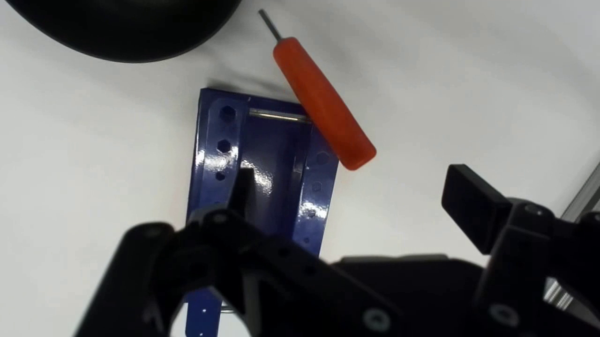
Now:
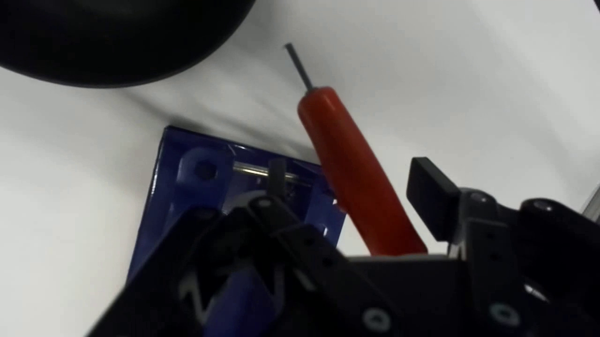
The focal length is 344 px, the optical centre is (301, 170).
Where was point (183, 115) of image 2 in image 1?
[216, 77]
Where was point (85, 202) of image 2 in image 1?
[153, 153]
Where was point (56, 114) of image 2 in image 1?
[124, 88]
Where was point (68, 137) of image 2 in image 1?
[135, 105]
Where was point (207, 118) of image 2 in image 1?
[236, 78]
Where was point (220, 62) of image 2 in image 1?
[241, 29]
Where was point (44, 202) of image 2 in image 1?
[125, 155]
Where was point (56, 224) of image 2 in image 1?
[136, 172]
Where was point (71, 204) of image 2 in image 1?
[143, 155]
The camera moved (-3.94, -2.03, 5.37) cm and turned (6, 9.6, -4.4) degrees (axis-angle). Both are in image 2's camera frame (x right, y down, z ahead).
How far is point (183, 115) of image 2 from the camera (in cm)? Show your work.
In image 1: (216, 77)
Lens distortion: small
Without the rotation = (216, 77) rotated by (-6, -9.6, 4.4) degrees = (161, 102)
Shift in x = 161 - 183 = -22 px
Pixels from centre = 161 - 301 = -140 px
Depth = (focal length * move right - pixels from centre * move ahead) / shift = (344 * (-3.94) - (-140) * 5.37) / (-22) = (-1355.36 - (-751.8)) / (-22) = -603.56 / (-22) = 27.4 cm
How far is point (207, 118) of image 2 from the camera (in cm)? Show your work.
In image 1: (236, 78)
Lens distortion: small
Without the rotation = (236, 78) rotated by (-6, -9.6, 4.4) degrees = (182, 105)
Shift in x = 182 - 207 = -25 px
Pixels from centre = 182 - 301 = -119 px
Depth = (focal length * move right - pixels from centre * move ahead) / shift = (344 * (-3.94) - (-119) * 5.37) / (-25) = (-1355.36 - (-639.03)) / (-25) = -716.33 / (-25) = 28.7 cm
